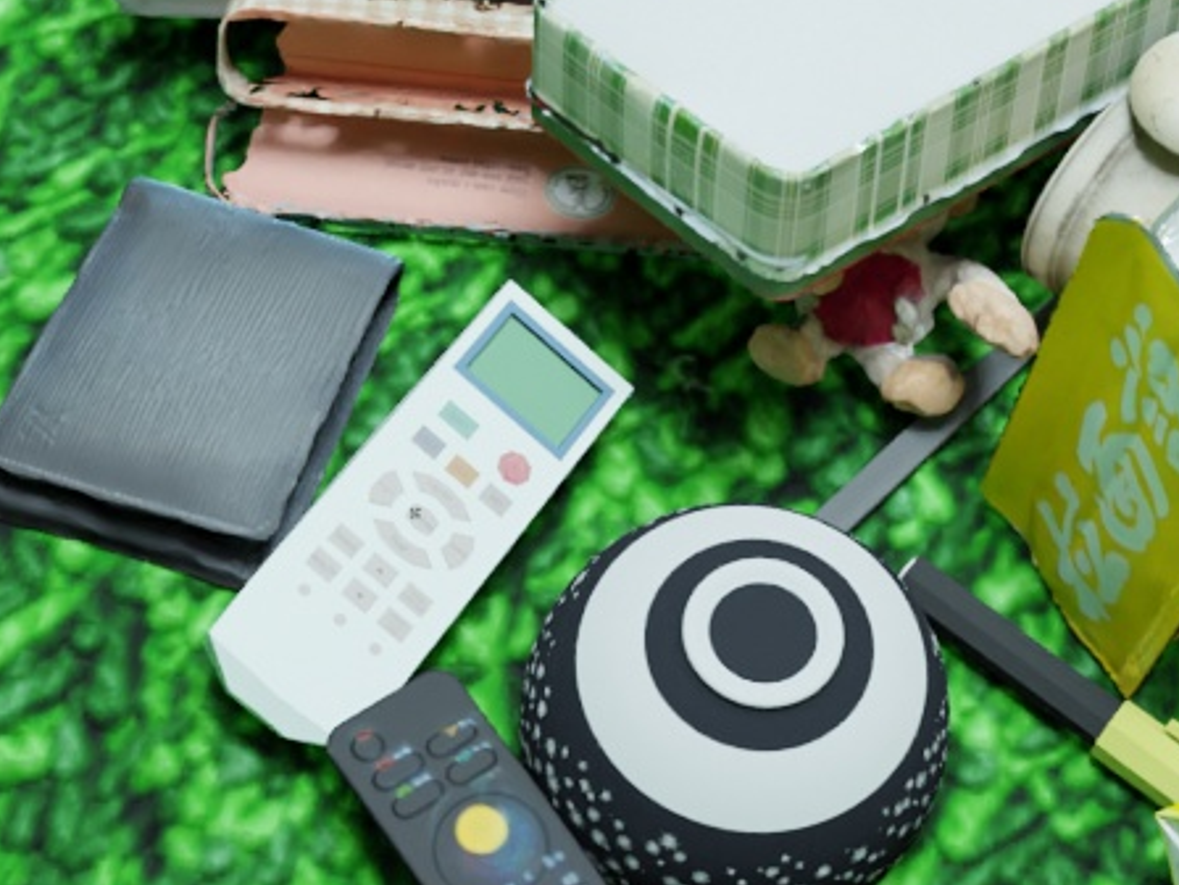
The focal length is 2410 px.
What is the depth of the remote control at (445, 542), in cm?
68.6
